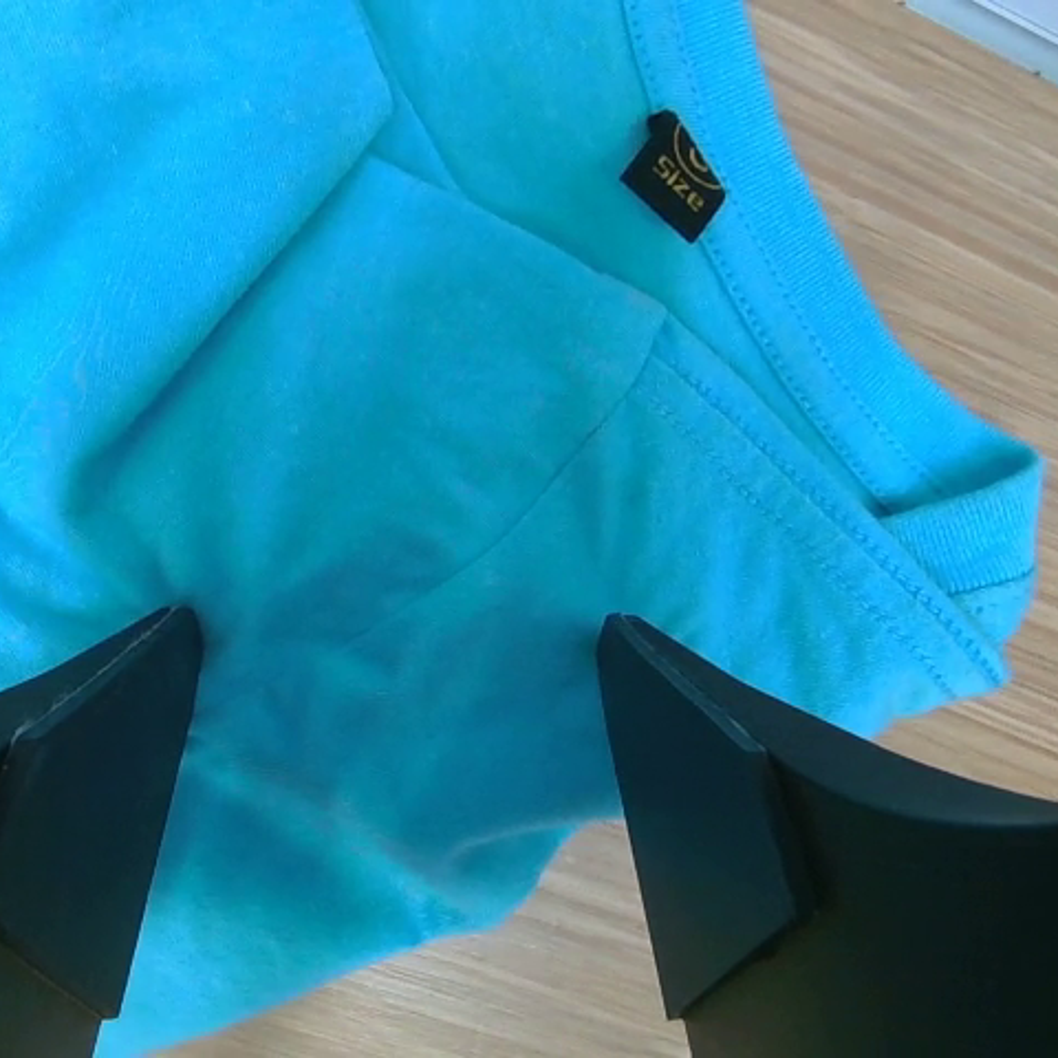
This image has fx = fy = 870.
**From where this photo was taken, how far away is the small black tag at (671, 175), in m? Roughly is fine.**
Approx. 0.14 m

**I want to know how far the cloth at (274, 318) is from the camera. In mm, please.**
Approx. 142 mm

